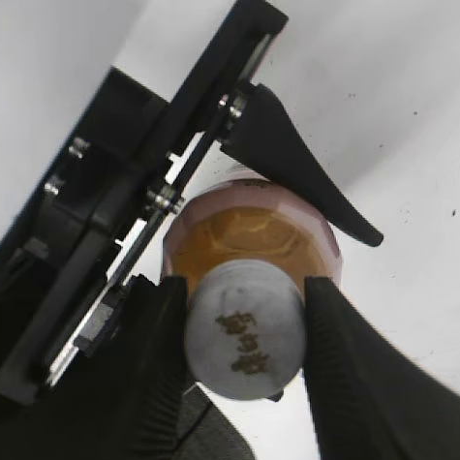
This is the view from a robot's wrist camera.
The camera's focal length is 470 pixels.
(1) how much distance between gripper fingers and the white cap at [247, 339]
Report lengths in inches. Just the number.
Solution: 0.7
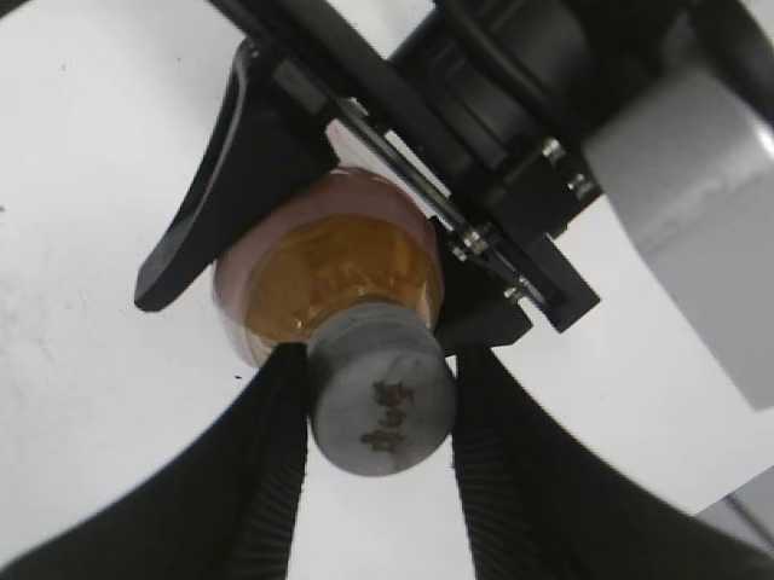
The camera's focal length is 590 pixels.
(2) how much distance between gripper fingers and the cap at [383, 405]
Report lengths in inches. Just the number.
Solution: 0.7
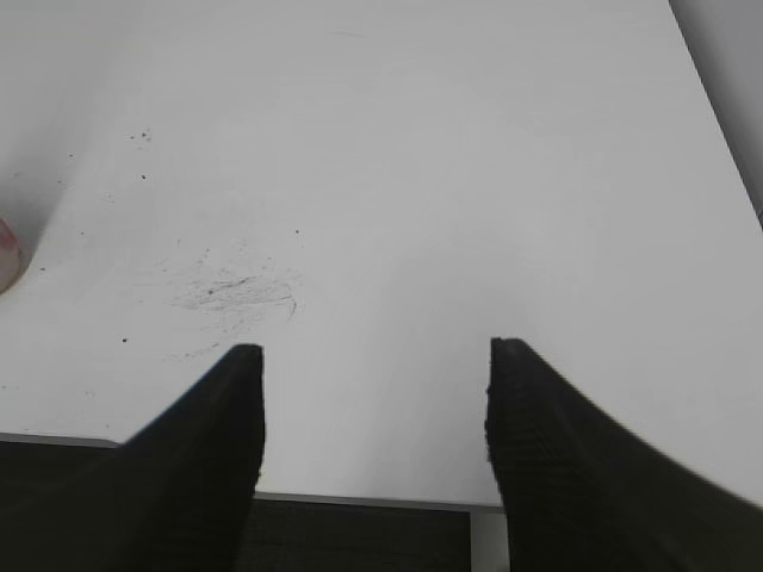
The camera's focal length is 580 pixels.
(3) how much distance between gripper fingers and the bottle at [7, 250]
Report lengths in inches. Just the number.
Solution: 14.8
